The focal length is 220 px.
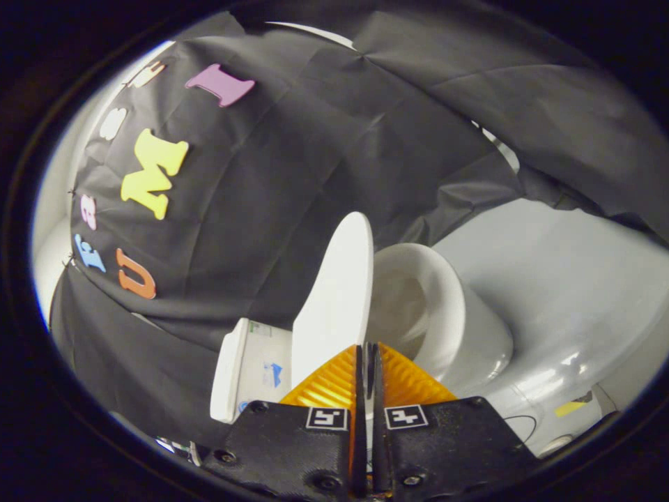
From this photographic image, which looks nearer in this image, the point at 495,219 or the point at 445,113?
the point at 445,113

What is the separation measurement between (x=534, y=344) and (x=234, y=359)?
0.71 metres

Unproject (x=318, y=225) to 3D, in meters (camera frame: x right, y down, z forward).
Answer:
(-0.071, -0.129, 0.992)

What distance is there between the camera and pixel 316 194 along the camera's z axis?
2.985ft

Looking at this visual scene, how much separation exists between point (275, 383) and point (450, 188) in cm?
98.1

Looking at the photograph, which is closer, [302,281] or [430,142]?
[430,142]

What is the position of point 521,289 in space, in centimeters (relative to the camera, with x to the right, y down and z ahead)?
(47.9, 11.6, 42.3)

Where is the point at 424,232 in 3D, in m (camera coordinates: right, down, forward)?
(0.418, -0.102, 0.996)

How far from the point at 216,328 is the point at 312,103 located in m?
1.46

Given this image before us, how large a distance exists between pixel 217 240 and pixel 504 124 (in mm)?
1153

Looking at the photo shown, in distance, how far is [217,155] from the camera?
2.383ft

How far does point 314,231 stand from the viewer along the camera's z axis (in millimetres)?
1004

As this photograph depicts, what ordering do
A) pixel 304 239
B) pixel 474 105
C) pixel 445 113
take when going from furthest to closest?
pixel 304 239 → pixel 445 113 → pixel 474 105

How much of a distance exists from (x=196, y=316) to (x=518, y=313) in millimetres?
1532

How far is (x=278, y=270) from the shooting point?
43.00 inches

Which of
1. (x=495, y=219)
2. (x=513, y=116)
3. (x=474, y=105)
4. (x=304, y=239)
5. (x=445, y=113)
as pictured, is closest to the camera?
(x=513, y=116)

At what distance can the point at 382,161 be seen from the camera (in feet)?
2.71

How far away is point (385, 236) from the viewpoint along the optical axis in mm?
1072

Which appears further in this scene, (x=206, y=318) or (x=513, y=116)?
(x=206, y=318)

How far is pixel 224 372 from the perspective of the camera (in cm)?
43.4

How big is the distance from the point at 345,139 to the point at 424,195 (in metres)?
0.43

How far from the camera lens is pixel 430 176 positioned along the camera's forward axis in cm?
81.5

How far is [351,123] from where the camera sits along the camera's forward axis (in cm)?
71.7
